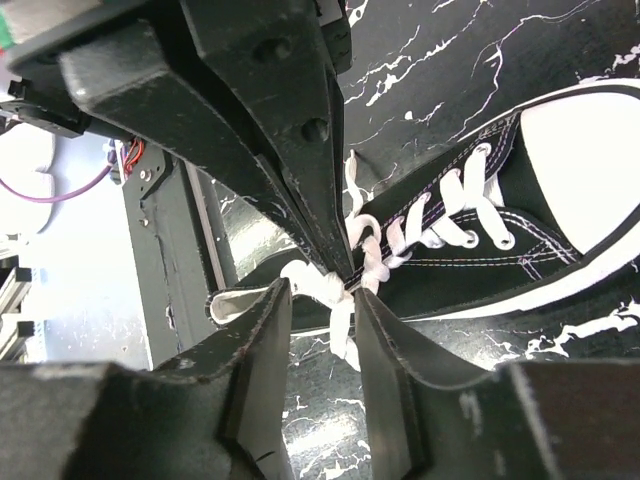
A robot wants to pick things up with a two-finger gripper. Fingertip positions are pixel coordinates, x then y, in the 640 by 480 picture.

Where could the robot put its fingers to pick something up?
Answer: [[360, 196], [417, 289]]

